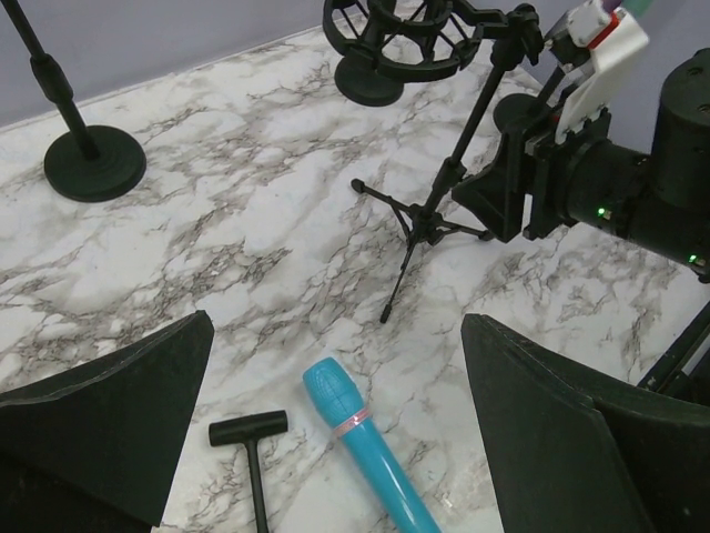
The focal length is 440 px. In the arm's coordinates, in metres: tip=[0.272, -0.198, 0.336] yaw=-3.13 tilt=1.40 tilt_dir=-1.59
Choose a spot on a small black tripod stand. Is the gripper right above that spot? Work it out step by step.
Small black tripod stand: at (521, 43)
Where the gripper would land: (297, 453)
Offset right in the picture ≈ 0.122 m
Offset up in the picture ≈ 0.219 m
Picture right, in the arm's axes = (cos(yaw), sin(yaw)) = (cos(-3.13), sin(-3.13)) = (-1.000, -0.012)
Picture up, in the arm's axes = (-sin(yaw), cos(yaw)) = (0.012, -1.000)
Move = offset right × picture right + offset up × picture up = 0.122 × (-1.000, -0.012) + 0.219 × (0.012, -1.000) = (-0.119, -0.220) m
Goal = tip + move = (0.272, -0.198) + (-0.119, -0.220) = (0.153, -0.418) m
Distance to move = √((-0.119)² + (-0.220)²) = 0.250 m
Lined up (within 0.02 m)? 0.250 ≥ 0.02, so no
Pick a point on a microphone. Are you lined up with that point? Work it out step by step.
Microphone: at (338, 402)
Where the gripper would land: (297, 453)
Offset right in the picture ≈ 0.033 m
Offset up in the picture ≈ 0.041 m
Picture right, in the arm's axes = (cos(yaw), sin(yaw)) = (cos(-3.13), sin(-3.13)) = (-1.000, -0.012)
Picture up, in the arm's axes = (-sin(yaw), cos(yaw)) = (0.012, -1.000)
Move = offset right × picture right + offset up × picture up = 0.033 × (-1.000, -0.012) + 0.041 × (0.012, -1.000) = (-0.033, -0.041) m
Goal = tip + move = (0.272, -0.198) + (-0.033, -0.041) = (0.239, -0.239) m
Distance to move = √((-0.033)² + (-0.041)²) = 0.053 m
Lined up (within 0.02 m)? 0.053 ≥ 0.02, so no
